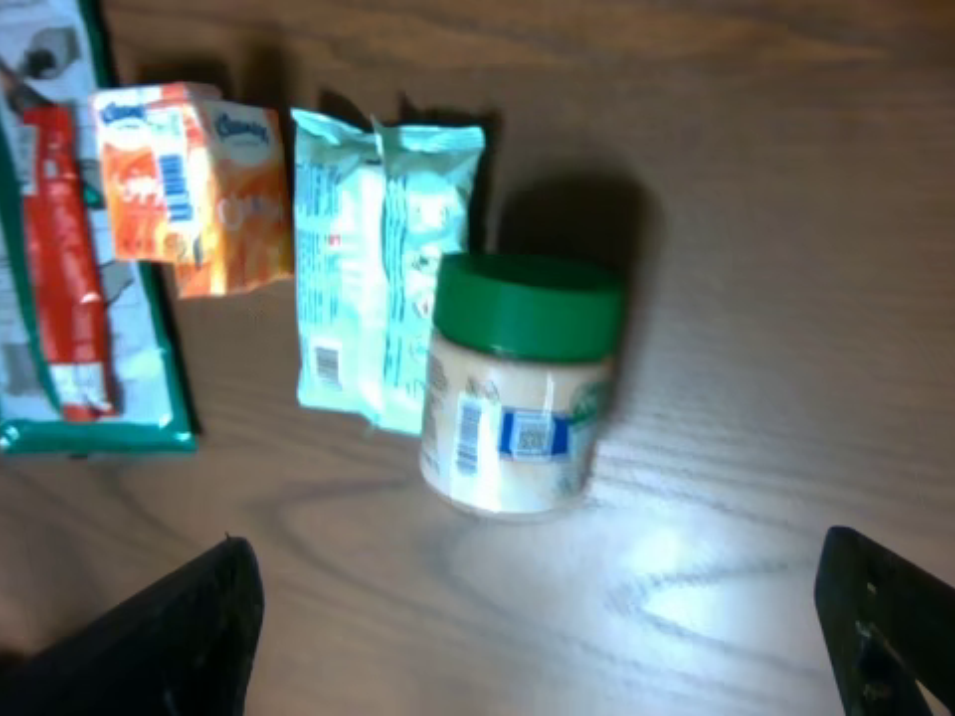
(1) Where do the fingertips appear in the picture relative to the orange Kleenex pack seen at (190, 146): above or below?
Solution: Below.
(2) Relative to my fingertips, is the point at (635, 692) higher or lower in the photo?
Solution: Lower.
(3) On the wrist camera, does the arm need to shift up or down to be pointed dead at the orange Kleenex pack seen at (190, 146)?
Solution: Up.
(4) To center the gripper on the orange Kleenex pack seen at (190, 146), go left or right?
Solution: Left.
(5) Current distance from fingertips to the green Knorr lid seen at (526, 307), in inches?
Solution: 4.7 in.
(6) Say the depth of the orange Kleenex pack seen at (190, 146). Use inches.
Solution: 9.3 in.
